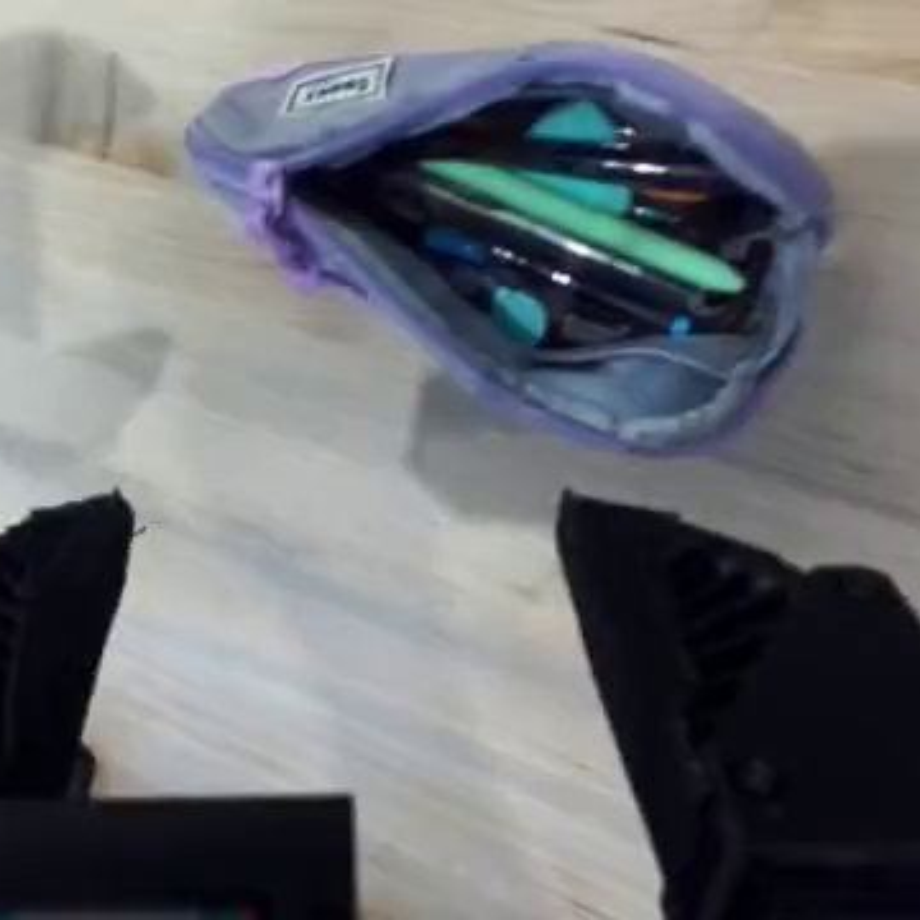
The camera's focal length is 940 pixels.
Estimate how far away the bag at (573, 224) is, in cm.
31.8
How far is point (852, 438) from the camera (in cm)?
32.3
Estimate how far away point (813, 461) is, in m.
0.329
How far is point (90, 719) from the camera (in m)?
0.481
